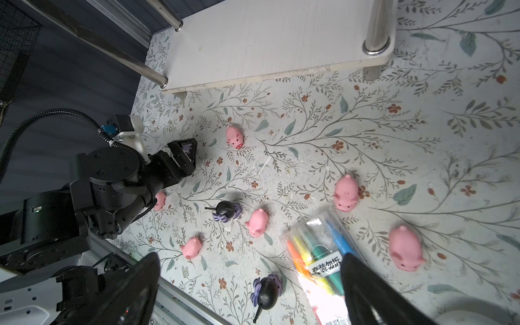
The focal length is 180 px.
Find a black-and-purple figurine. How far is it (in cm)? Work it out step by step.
Pixel: (268, 287)
Endpoints: (250, 300), (278, 296)
Size in the image = √((278 − 250)² + (300 − 296)²) = 28 px
True size ≈ 3.9 cm
Distance = focal length × true size ÷ size in the image = 180 × 3.9 ÷ 28 = 25.1 cm
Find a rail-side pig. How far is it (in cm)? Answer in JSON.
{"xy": [405, 244], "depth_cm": 21.5}
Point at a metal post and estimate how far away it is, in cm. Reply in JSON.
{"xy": [78, 32], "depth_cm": 32.6}
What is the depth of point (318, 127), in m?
0.321
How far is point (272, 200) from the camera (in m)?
0.334
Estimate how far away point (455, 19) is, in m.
0.258
